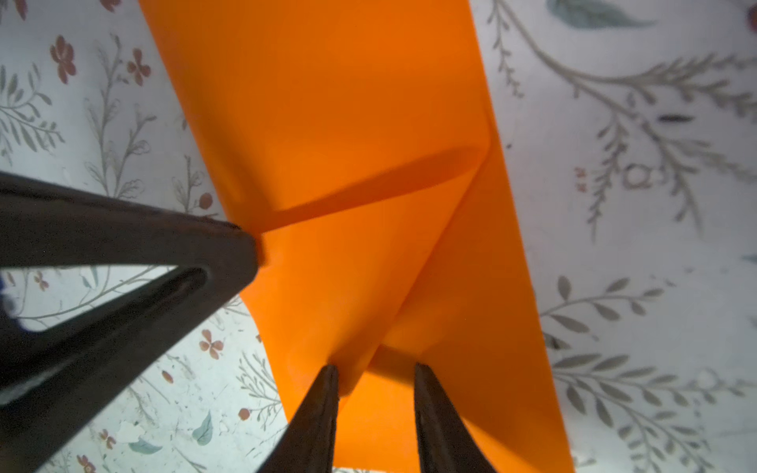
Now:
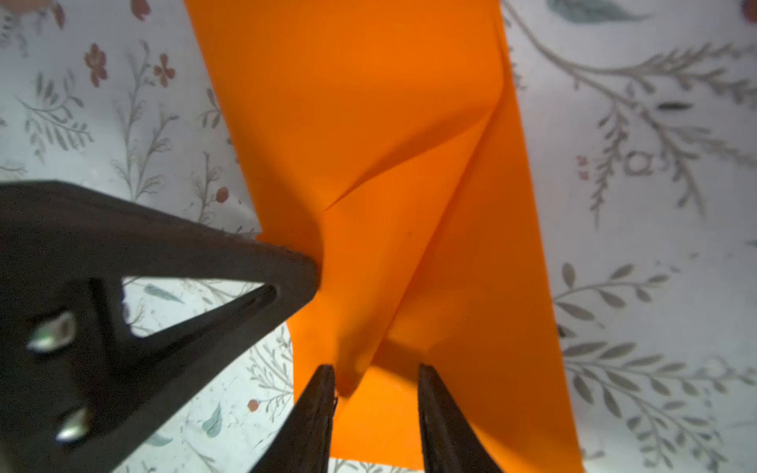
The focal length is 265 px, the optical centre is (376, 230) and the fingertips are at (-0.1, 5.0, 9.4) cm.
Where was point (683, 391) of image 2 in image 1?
[673, 402]
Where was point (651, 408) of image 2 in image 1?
[642, 418]
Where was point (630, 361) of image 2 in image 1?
[623, 372]
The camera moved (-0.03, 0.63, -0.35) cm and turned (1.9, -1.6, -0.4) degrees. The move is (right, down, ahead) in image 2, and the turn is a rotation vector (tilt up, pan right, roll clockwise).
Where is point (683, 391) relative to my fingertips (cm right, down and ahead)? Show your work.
In image 1: (673, 402)
Lens distortion: small
Without the rotation = (673, 402) rotated by (-1.9, 1.6, 0.4) degrees = (696, 423)
Disparity in y = 423 - 391 = 32 px
Pixels from centre = 423 - 230 = 193 px
Depth = (focal length * move down - pixels from centre * move ahead) / disparity = (265 * 0.63 - 193 * (-0.35)) / 32 = (166.95 - (-67.55)) / 32 = 234.5 / 32 = 7.3 cm
Right of the camera: about 8.5 cm
Down from the camera: about 4.2 cm
From the fingertips = (right, down, depth) - fingertips = (8.5, 4.2, 7.3) - (-0.1, 5.0, 9.4) = (8.6, -0.8, -2.1) cm
Between the fingers? no
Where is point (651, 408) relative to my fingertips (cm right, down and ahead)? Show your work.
In image 1: (642, 418)
Lens distortion: small
Without the rotation = (642, 418) rotated by (-1.9, 1.6, 0.4) degrees = (663, 439)
Disparity in y = 439 - 408 = 31 px
Pixels from centre = 439 - 230 = 209 px
Depth = (focal length * move down - pixels from centre * move ahead) / disparity = (265 * 0.63 - 209 * (-0.35)) / 31 = (166.95 - (-73.15)) / 31 = 240.1 / 31 = 7.7 cm
Right of the camera: about 8.0 cm
Down from the camera: about 4.9 cm
From the fingertips = (right, down, depth) - fingertips = (8.0, 4.9, 7.7) - (-0.1, 5.0, 9.4) = (8.1, -0.1, -1.7) cm
Between the fingers? no
